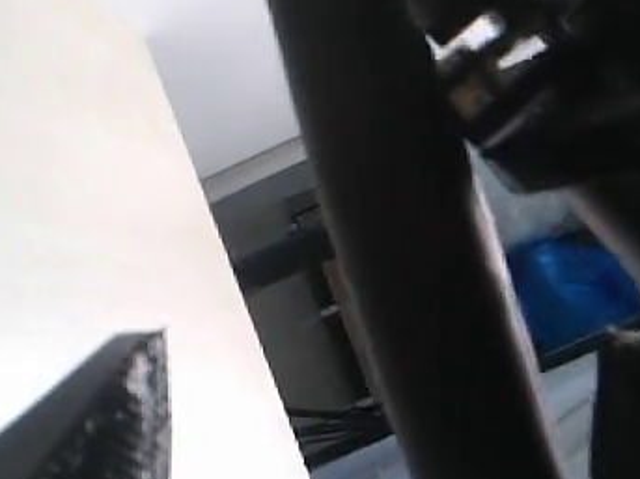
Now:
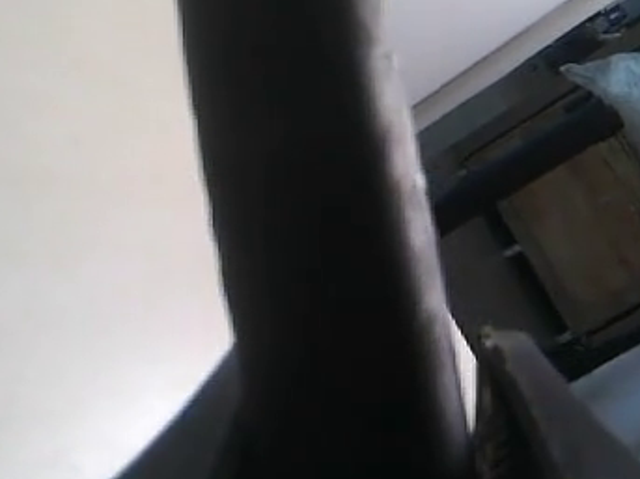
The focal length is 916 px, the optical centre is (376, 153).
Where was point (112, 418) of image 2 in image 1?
out of view
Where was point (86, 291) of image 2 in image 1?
out of view
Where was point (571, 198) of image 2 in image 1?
hidden
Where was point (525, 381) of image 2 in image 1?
on the gripper
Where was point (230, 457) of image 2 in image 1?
on the gripper
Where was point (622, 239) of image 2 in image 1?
hidden
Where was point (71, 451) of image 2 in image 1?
out of view
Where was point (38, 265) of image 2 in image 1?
out of view
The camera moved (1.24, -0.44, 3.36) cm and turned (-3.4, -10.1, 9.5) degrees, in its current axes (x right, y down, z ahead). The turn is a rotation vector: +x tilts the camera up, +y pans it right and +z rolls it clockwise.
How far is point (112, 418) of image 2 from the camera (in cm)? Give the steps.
Same point in image 1: out of view, so can't triangulate
Depth ~ 41.3 cm
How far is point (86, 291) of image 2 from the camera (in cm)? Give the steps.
Same point in image 1: out of view, so can't triangulate
Depth ~ 44.9 cm
